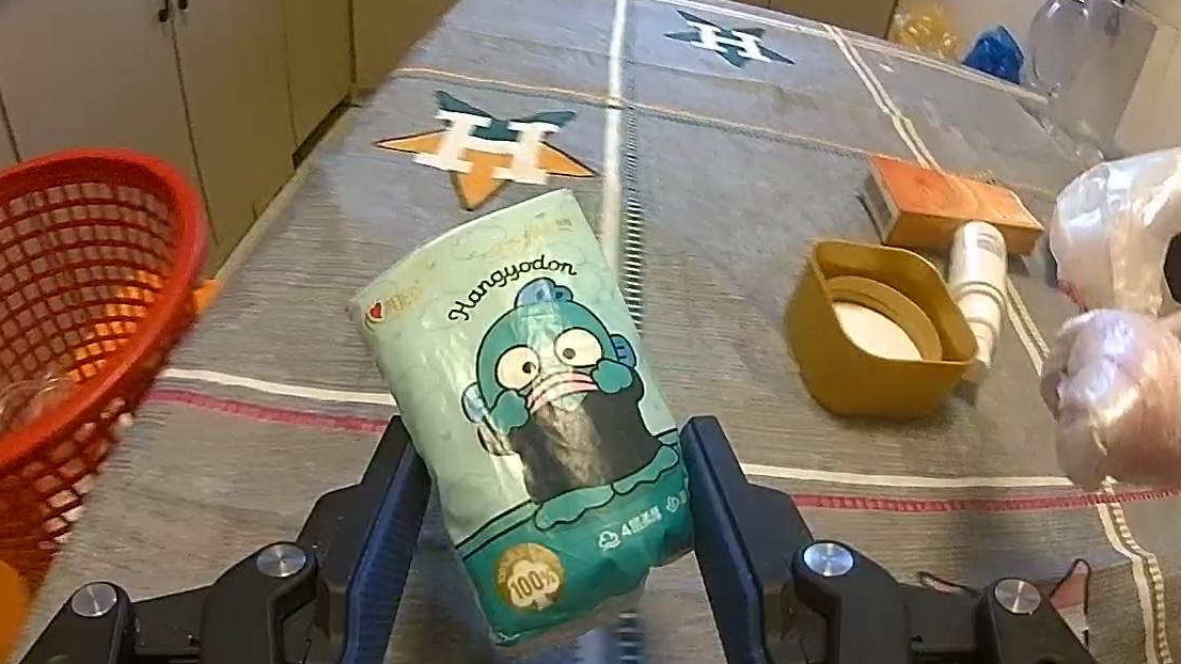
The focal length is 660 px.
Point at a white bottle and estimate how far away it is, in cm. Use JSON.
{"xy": [977, 249], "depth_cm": 25.9}
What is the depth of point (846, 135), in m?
0.391
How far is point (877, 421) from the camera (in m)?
0.209
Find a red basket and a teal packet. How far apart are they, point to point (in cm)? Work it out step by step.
Red basket: at (58, 268), depth ≈ 28.9 cm
Teal packet: at (503, 341), depth ≈ 11.3 cm
Difference in the image plane ≈ 26.9 cm
Depth difference = 28.9 - 11.3 = 17.6 cm
Straight-line distance = √(difference in the image plane² + depth difference²) = √(26.9² + 17.6²) = 32.1 cm
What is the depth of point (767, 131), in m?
0.374
